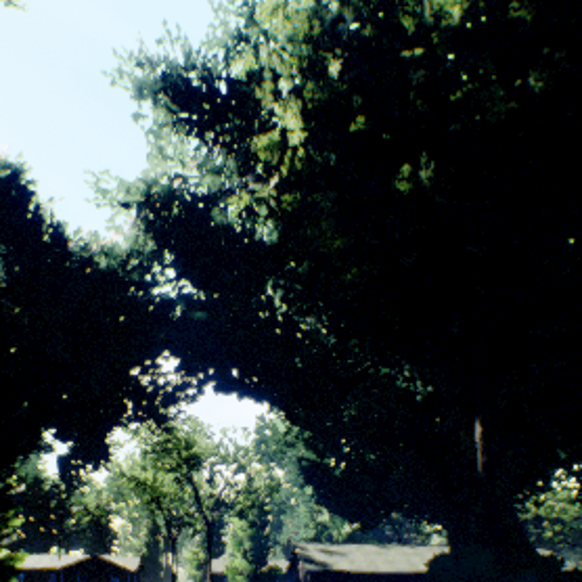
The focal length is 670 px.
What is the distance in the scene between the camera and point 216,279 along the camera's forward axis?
3376cm

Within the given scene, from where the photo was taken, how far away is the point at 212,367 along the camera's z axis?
28963mm

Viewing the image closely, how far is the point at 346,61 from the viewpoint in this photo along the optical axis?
95.2ft

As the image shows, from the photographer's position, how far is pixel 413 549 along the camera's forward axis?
54400 mm

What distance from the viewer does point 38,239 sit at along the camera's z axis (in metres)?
33.3

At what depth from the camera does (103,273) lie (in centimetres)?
3531

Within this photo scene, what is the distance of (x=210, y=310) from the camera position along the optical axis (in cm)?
3298

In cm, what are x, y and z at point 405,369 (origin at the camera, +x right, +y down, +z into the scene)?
(469, 348, 2888)

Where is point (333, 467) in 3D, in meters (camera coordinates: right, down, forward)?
(2.61, 11.18, 41.21)

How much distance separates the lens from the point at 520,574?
24316mm

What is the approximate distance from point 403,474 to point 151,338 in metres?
19.9

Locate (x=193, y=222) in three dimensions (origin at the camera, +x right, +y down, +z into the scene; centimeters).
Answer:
(-466, -295, 3196)

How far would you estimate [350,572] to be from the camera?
162 feet

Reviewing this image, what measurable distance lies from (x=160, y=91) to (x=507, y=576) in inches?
1056

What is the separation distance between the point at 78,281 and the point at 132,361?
5.13 meters
